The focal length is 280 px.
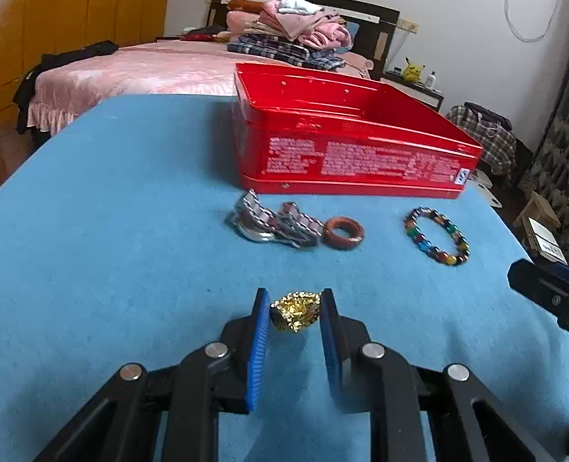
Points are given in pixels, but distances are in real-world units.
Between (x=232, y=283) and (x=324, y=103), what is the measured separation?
0.34 meters

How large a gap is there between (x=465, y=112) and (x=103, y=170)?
220.2 centimetres

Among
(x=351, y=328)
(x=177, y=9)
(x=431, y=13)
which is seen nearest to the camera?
(x=351, y=328)

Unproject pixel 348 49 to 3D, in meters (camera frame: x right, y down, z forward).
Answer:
(0.498, -1.460, 1.894)

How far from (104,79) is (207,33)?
1.88 m

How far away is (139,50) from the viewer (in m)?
1.31

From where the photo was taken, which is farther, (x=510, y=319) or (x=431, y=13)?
(x=431, y=13)

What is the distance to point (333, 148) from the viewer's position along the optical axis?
0.20 meters

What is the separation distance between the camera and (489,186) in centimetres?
165.6

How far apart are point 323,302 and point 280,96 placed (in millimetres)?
351

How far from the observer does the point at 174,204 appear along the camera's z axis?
19.3 cm

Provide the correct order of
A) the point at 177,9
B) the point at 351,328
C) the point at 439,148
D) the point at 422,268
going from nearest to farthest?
the point at 351,328 → the point at 422,268 → the point at 439,148 → the point at 177,9

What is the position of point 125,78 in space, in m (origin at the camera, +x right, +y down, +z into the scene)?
(-0.473, -0.448, 0.648)

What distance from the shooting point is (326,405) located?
106 mm

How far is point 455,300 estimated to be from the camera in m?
0.16

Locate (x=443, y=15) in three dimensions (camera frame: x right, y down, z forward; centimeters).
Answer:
(124.6, -172.4, 148.4)

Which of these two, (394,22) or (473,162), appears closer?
(473,162)

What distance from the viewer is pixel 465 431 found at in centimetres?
3.9

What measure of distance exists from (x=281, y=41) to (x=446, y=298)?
1.44m

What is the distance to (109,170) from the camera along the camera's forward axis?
21.5 centimetres

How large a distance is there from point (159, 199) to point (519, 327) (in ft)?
0.95

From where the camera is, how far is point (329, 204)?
22.3 centimetres

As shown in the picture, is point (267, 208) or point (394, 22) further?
point (394, 22)
